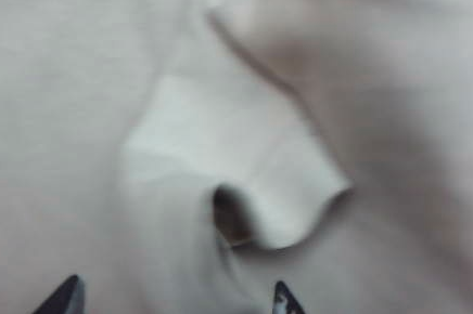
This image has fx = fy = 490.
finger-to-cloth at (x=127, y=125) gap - 0.101 m
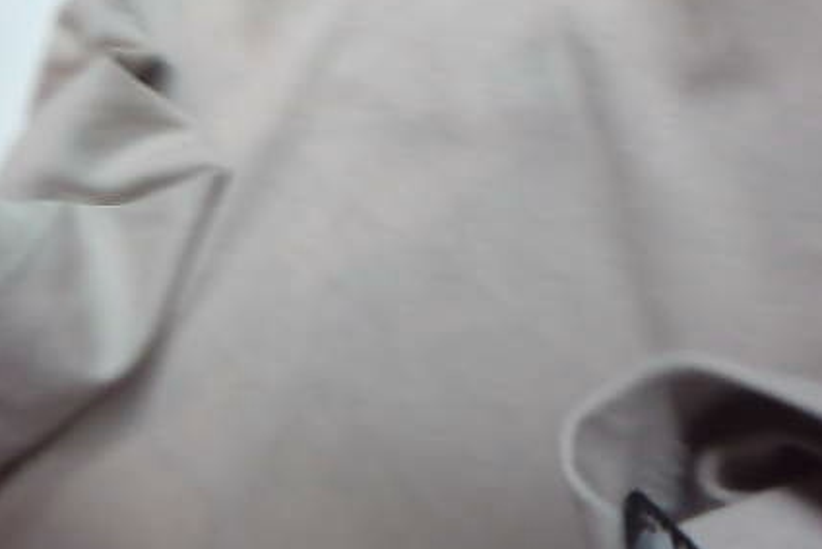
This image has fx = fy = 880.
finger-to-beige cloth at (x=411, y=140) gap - 0.161 m
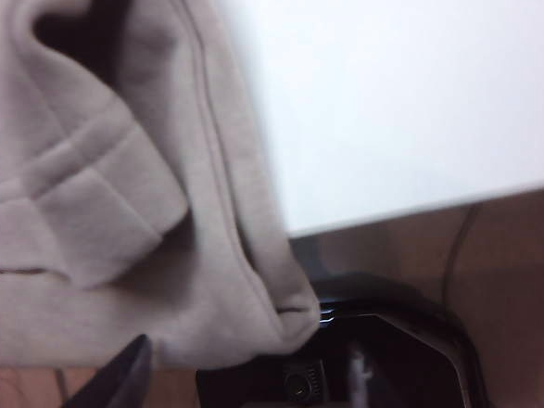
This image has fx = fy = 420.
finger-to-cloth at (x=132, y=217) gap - 0.041 m
